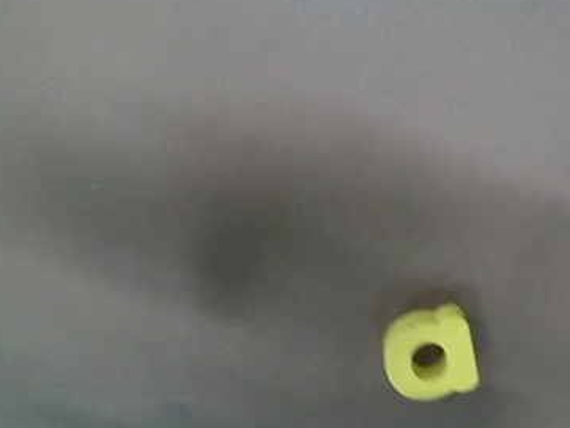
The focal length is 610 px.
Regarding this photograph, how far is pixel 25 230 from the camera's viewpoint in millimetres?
165

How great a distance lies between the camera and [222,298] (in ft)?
0.551

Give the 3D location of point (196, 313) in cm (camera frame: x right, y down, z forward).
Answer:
(-2.4, 2.7, 17.0)

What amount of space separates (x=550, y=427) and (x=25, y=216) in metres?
0.159

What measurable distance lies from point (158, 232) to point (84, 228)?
1.9 cm

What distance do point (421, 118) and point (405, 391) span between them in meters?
0.075

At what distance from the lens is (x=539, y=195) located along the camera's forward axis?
0.154 m

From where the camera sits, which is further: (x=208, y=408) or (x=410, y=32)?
(x=208, y=408)

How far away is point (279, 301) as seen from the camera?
0.549 feet

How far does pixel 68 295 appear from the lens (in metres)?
0.170

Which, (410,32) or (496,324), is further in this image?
(496,324)

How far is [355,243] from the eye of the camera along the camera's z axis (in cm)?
16.1

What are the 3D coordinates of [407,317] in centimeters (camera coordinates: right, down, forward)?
(3.4, 2.8, 16.6)

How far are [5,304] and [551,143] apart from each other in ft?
0.495

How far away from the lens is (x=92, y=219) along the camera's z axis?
16.4 cm

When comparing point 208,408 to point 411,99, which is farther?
point 208,408

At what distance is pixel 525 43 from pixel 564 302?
0.072 m

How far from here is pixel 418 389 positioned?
0.547 ft

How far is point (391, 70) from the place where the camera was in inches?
5.80

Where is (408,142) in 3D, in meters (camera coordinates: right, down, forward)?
(0.031, -0.018, 0.152)

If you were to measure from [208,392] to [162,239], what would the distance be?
0.047 metres
